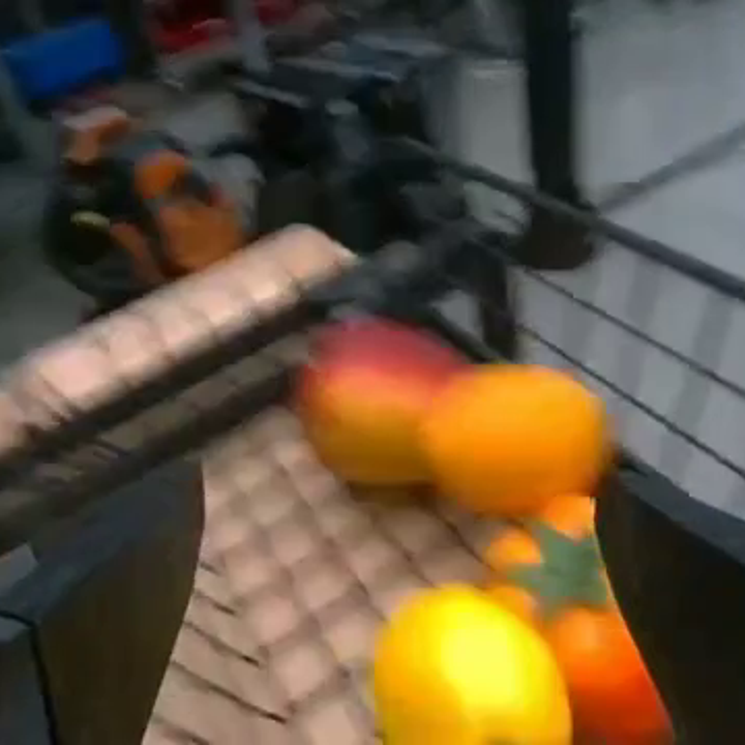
Query: i need the depth for the yellow fruit
Measure in cm. Roughly is fine. Just the number.
Result: 16
Query: Please report the up or down distance, in the wrist camera image, between the gripper's pointing line and the yellow fruit. Measure in cm. Roughly is fine.
Result: down: 7
Query: Find: distance between gripper tips and the reddish apple. Measure in cm. Roughly is fine. Just the number.
Result: 18
Query: Tell me whether the yellow fruit is left or right of the end effector.
Result: right
